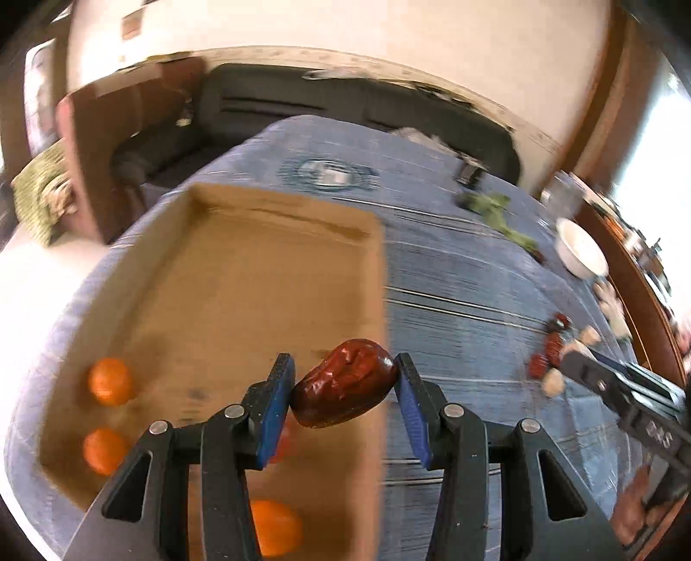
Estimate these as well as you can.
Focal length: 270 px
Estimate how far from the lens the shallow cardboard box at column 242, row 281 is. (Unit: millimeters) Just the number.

211

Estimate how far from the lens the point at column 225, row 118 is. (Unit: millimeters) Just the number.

1111

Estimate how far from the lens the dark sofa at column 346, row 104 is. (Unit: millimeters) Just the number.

1058

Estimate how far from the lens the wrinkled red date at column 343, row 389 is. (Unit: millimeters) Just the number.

101

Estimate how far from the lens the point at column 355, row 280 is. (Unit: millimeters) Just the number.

241

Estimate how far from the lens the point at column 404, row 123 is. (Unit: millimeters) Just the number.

1077

